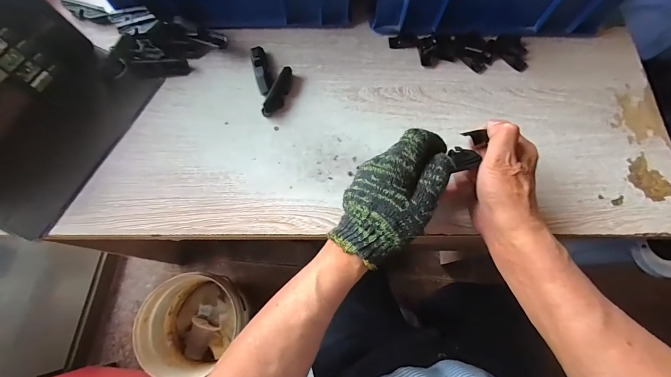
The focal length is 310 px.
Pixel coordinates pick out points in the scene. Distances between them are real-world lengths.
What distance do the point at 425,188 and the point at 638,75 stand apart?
0.39m

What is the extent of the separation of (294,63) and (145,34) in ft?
0.64

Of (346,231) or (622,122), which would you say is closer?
(346,231)

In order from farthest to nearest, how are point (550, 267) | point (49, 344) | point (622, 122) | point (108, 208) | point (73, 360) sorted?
point (49, 344), point (73, 360), point (622, 122), point (108, 208), point (550, 267)

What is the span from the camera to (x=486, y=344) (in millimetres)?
783

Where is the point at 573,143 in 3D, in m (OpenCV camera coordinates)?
(0.309, -0.058, 0.407)

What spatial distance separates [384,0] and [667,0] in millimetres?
568

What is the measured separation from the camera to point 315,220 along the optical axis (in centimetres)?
37.0

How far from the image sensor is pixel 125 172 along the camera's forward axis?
382 millimetres

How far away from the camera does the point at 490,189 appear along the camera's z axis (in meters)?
0.30

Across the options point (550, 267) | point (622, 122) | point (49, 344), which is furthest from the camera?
point (49, 344)

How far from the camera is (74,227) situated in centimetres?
36.1

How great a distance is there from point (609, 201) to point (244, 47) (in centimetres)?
50.6

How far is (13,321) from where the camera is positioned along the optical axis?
86.6 cm

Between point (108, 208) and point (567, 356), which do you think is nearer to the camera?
point (567, 356)

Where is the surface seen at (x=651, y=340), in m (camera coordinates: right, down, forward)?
(0.258, 0.124, 0.255)

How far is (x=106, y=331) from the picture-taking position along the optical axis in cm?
100.5

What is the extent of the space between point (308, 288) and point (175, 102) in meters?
0.30

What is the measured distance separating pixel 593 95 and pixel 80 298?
4.969ft

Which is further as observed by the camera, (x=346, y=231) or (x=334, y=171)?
(x=334, y=171)

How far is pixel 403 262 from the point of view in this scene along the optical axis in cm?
112.8

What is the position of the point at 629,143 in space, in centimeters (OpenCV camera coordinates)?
(38.0, -5.9, 40.5)

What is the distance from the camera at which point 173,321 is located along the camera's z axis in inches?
37.23
